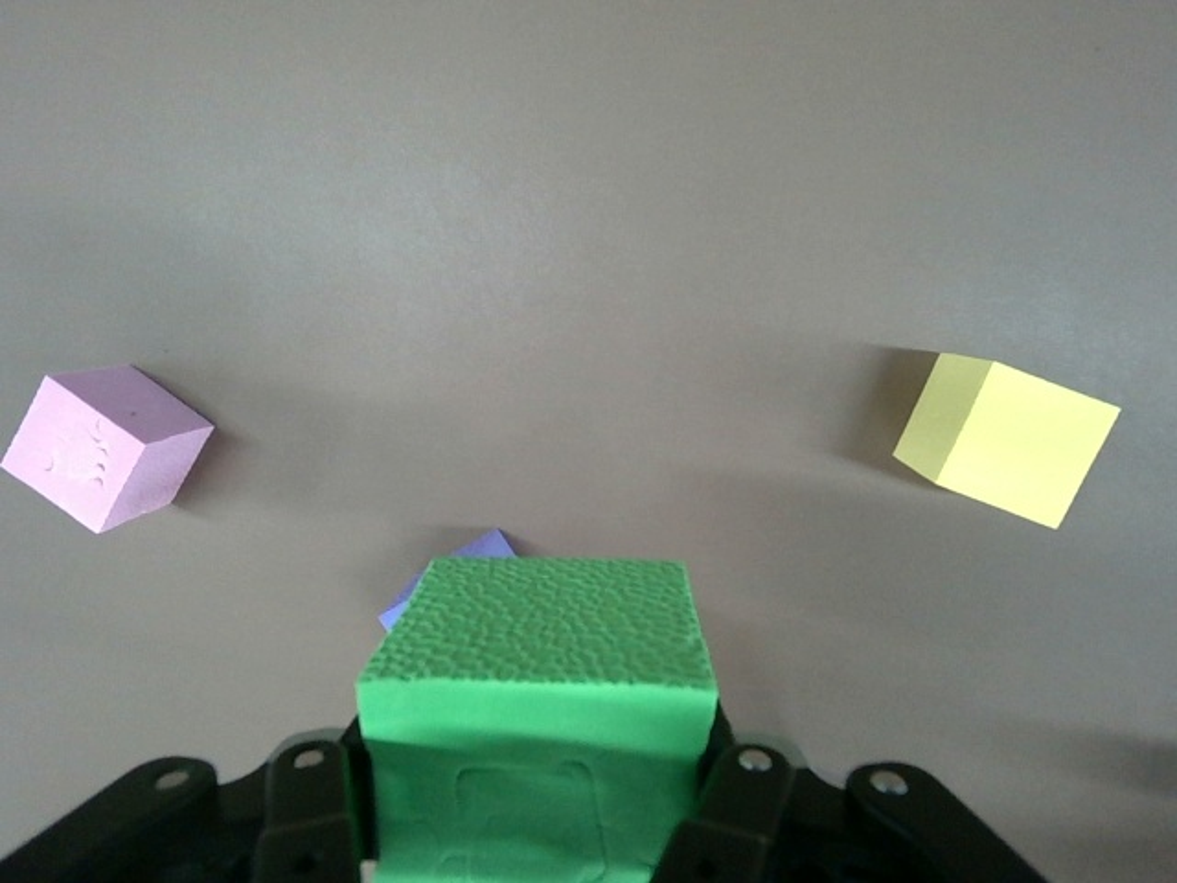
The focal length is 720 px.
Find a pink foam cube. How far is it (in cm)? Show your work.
Pixel: (107, 446)
Opposite edges: (61, 506), (149, 379)
Size in the image = sqrt((149 - 61)^2 + (506 - 379)^2) = 155 px
Actual size ≈ 8.2 cm
Distance from the camera = focal length * actual size / size in the image = 720 * 8.2 / 155 = 38.1 cm
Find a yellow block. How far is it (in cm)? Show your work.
Pixel: (1003, 436)
Opposite edges: (980, 501), (1028, 373)
Size in the image = sqrt((1028 - 980)^2 + (501 - 373)^2) = 137 px
Actual size ≈ 6.0 cm
Distance from the camera = focal length * actual size / size in the image = 720 * 6.0 / 137 = 31.5 cm
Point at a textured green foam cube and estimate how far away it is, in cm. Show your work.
Pixel: (537, 698)
Opposite edges: (361, 721), (710, 721)
Size in the image = 710 - 361 = 349 px
Actual size ≈ 5.8 cm
Distance from the camera = focal length * actual size / size in the image = 720 * 5.8 / 349 = 12.0 cm
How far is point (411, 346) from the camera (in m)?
0.400
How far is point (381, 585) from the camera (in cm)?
43.1
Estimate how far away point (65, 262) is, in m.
0.409
